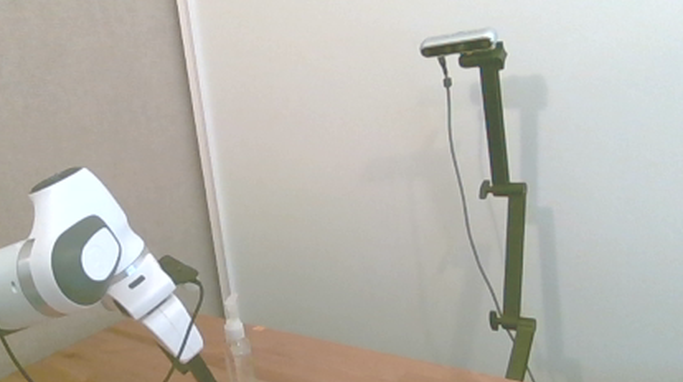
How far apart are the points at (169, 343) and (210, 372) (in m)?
0.112
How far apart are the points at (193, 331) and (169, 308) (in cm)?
4.2
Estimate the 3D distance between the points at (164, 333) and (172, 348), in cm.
2.2
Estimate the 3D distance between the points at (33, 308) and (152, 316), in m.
0.135
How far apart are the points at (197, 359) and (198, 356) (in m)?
0.005
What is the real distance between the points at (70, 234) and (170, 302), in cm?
14.8
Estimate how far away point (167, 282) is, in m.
0.769
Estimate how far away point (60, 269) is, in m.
0.675
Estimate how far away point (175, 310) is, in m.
0.772
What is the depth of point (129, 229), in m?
0.802
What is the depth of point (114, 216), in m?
0.776
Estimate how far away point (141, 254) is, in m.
0.800
